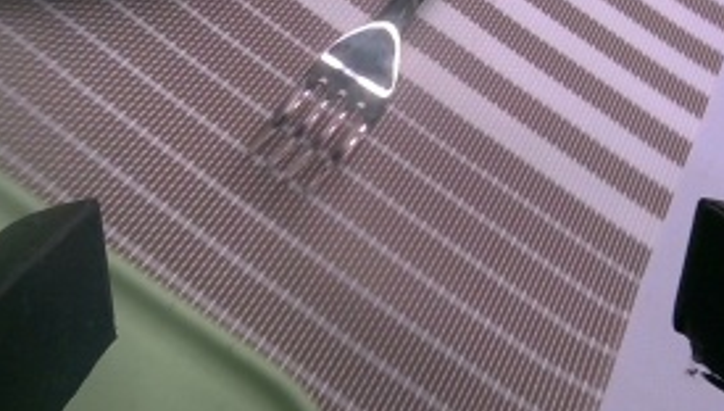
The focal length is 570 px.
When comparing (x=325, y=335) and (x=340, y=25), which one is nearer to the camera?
(x=325, y=335)

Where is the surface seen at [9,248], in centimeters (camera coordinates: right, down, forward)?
(-4.5, 0.6, 7.1)

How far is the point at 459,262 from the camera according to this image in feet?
0.514

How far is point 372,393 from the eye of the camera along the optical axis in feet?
0.461

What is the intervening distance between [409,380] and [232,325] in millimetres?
45

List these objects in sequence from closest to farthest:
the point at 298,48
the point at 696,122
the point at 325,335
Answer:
the point at 325,335 → the point at 298,48 → the point at 696,122

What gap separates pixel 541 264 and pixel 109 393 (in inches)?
4.52

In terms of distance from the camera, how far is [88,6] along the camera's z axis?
15.0 cm

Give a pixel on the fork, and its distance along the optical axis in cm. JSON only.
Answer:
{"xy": [343, 90], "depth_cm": 16.3}

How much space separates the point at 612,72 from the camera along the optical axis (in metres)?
0.191

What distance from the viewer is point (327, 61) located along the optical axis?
0.164 m

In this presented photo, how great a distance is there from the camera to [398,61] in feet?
0.560

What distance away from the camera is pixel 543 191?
6.71 inches

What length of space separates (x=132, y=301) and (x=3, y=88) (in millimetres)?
65

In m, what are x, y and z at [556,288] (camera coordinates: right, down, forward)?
(0.054, 0.023, 0.162)

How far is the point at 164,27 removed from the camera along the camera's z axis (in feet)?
0.506

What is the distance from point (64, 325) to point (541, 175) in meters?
0.136

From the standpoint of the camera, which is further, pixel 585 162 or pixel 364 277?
pixel 585 162
